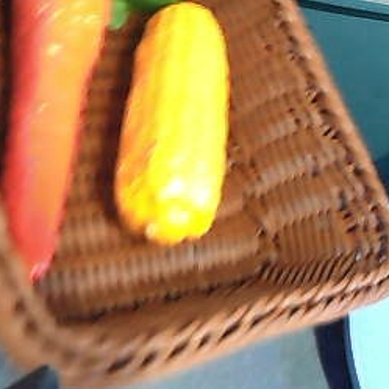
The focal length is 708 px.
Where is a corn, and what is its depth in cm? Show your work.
Position in the image: (172, 121)
Opposite edges: (124, 116), (229, 130)
Apparent size = √((229 - 124)² + (130 - 116)²) = 106 px
True size ≈ 4.7 cm
Distance from the camera = focal length × true size / apparent size = 708 × 4.7 / 106 = 31.4 cm
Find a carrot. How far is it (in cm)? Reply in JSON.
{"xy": [47, 94], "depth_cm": 29.0}
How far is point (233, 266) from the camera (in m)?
0.347
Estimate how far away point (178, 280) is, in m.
0.326
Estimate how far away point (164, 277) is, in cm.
32.1
